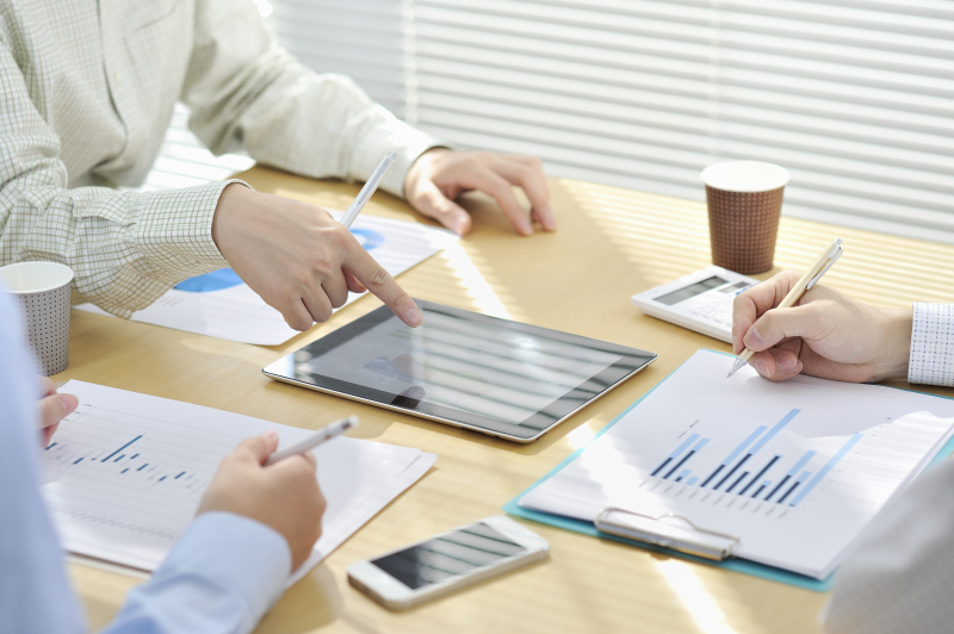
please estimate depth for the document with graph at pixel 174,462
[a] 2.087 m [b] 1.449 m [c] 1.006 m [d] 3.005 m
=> [c] 1.006 m
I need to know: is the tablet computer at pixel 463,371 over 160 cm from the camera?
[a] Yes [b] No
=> [b] No
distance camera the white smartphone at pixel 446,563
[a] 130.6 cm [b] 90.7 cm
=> [b] 90.7 cm
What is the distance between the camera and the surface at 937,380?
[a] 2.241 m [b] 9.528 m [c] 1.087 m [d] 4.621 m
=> [c] 1.087 m
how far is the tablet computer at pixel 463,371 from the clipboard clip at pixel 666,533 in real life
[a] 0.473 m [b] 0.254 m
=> [b] 0.254 m
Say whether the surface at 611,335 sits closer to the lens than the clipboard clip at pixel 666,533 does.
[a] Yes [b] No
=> [b] No
